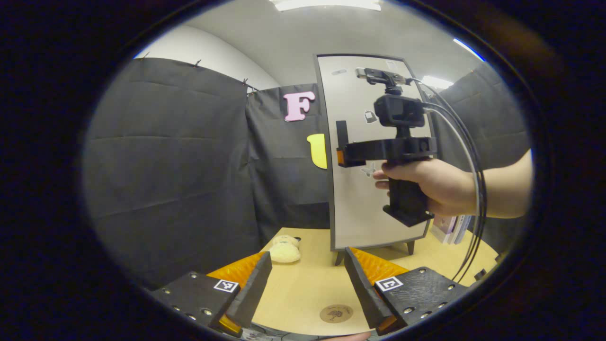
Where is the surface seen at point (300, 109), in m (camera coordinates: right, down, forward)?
(-0.010, -0.670, 1.305)

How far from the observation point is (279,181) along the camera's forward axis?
1238 millimetres

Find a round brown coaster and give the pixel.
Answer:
(336, 313)

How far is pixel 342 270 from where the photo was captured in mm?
503

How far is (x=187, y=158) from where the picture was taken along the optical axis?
774mm

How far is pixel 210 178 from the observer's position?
0.935 metres

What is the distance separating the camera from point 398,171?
16.0 cm

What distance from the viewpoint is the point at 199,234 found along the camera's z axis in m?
0.775

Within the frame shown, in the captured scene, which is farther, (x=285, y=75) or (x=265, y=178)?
(x=285, y=75)

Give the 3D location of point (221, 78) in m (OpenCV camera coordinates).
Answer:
(-0.737, -0.988, 1.000)

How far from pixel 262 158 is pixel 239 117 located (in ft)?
1.676

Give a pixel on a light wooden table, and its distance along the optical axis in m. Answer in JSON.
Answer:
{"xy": [303, 283], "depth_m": 0.439}

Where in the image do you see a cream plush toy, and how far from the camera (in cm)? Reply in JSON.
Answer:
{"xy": [284, 251], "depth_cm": 61.2}

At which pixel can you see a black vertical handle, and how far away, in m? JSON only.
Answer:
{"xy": [341, 132], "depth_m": 0.434}

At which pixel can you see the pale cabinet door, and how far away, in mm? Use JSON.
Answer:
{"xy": [360, 199], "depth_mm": 454}

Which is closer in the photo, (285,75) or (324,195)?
(324,195)

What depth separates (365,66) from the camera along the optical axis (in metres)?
0.382

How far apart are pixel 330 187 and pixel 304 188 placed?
29.29 inches

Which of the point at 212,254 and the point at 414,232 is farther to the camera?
the point at 212,254

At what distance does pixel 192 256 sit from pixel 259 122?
1.367 metres

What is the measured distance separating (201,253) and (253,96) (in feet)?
5.444

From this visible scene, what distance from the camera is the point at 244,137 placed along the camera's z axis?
50.94 inches
